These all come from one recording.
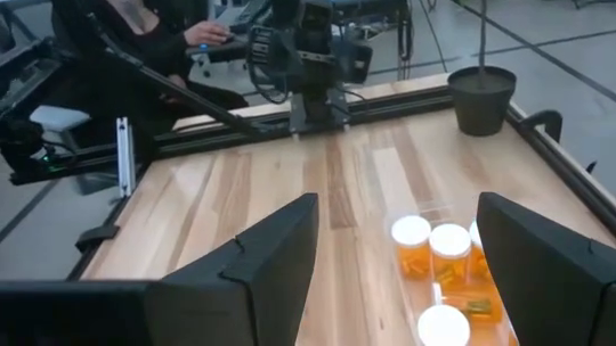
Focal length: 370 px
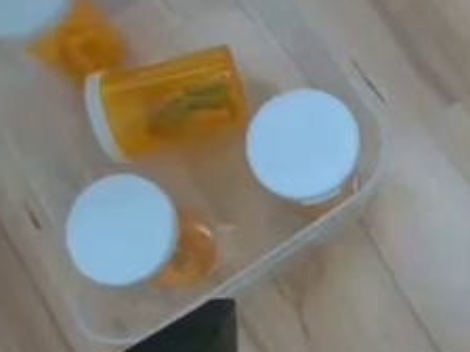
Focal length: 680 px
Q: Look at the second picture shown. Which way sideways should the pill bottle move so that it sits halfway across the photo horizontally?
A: right
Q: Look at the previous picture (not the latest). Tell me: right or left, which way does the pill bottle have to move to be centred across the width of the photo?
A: left
